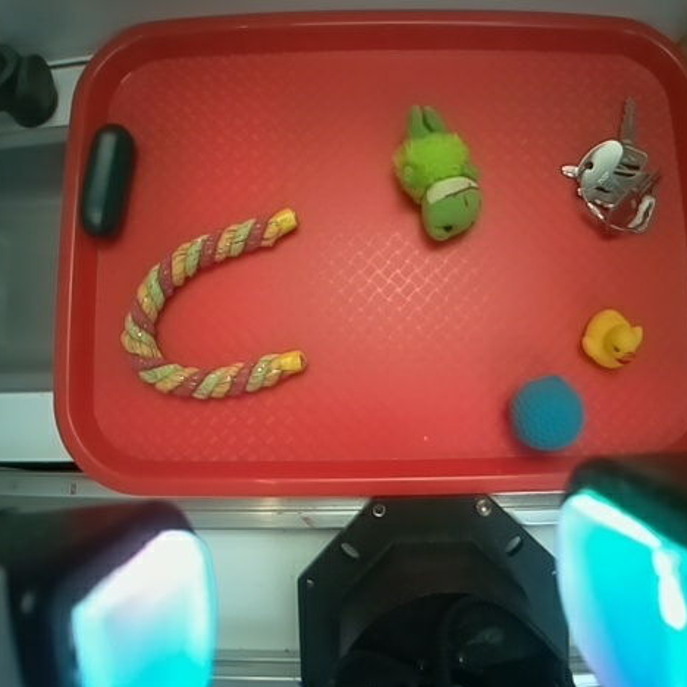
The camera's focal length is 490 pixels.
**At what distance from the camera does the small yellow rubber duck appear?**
28.0 cm

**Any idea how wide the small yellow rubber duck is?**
3.2 cm

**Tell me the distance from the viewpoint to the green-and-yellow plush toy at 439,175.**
27.3 cm

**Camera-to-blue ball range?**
27.0 cm

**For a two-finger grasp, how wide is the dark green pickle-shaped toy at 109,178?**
2.7 cm

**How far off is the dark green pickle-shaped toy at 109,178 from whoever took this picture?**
28.3 cm

